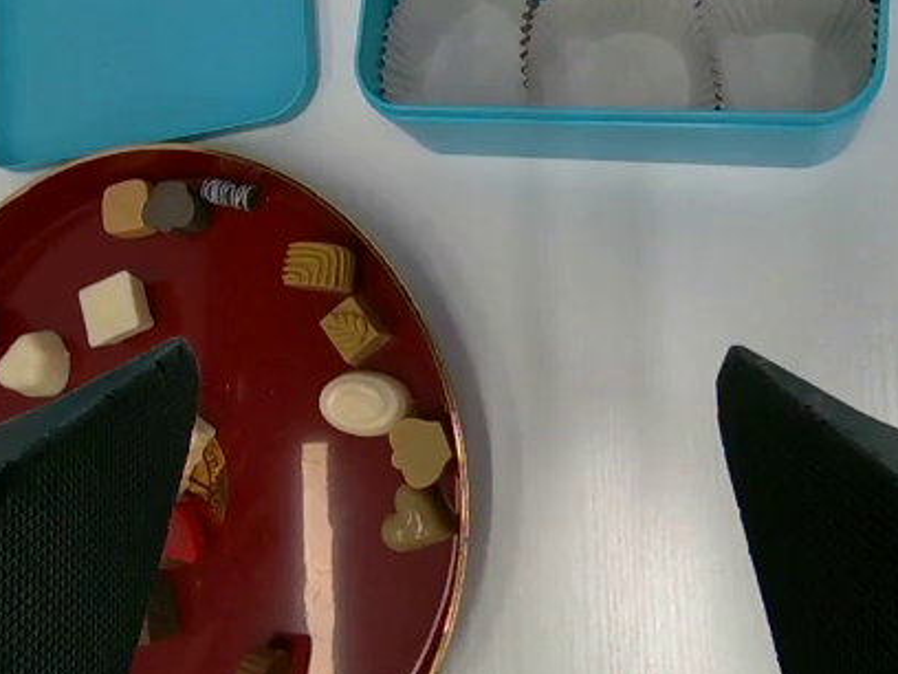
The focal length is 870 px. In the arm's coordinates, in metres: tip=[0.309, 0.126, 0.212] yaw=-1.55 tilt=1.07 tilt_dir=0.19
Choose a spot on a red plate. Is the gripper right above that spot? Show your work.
Red plate: pixel (298, 571)
Spot straight below the gripper: (619, 393)
Gap right in the image ≈ -0.136 m
Gap up in the image ≈ -0.074 m
Image right, in the arm's axes = (cos(yaw), sin(yaw)) = (cos(-1.55), sin(-1.55)) = (0.021, -1.000)
Image up, in the arm's axes = (-sin(yaw), cos(yaw)) = (1.000, 0.021)
Move = gap right * image right + gap up * image up = -0.136 * (0.021, -1.000) + (-0.074) * (1.000, 0.021) = (-0.077, 0.134) m
New position = tip + move = (0.309, 0.126) + (-0.077, 0.134) = (0.232, 0.260) m
Length of the move = sqrt((-0.077)^2 + 0.134^2) = 0.155 m
Lined up (within 0.02 m)? 0.155 >= 0.02, so no
